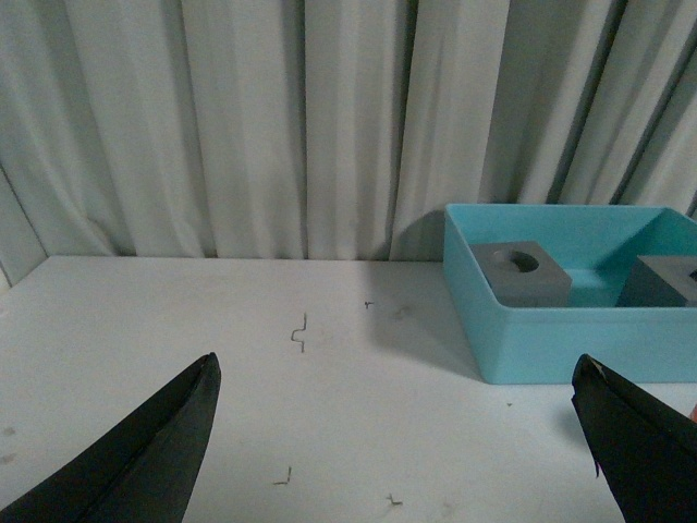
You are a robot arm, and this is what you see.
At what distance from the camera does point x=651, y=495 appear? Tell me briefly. 7.7 cm.
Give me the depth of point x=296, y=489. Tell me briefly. It's about 35.0 cm away.
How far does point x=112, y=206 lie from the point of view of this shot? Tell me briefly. Maybe 61.4 cm.
